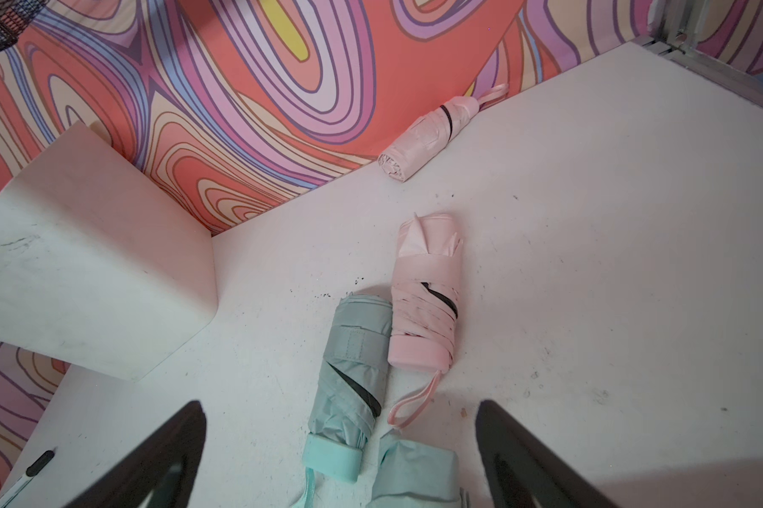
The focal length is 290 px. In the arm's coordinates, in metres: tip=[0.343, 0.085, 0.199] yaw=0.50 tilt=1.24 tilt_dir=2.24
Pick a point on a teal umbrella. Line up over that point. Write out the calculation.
Teal umbrella: pixel (349, 397)
Where the gripper would land: (438, 472)
Error right in the picture ~ -0.072 m
Error up in the picture ~ 0.058 m
Picture right, in the arm's axes = (cos(yaw), sin(yaw)) = (cos(0.50), sin(0.50)) = (0.878, 0.479)
Picture up, in the arm's axes = (-sin(yaw), cos(yaw)) = (-0.479, 0.878)
Move = error right * picture right + error up * picture up = -0.072 * (0.878, 0.479) + 0.058 * (-0.479, 0.878) = (-0.091, 0.016) m
Goal = tip + move = (0.343, 0.085) + (-0.091, 0.016) = (0.252, 0.101) m
Distance to move = sqrt((-0.091)**2 + 0.016**2) = 0.092 m
Lined up already (within 0.02 m)? 0.092 >= 0.02, so no
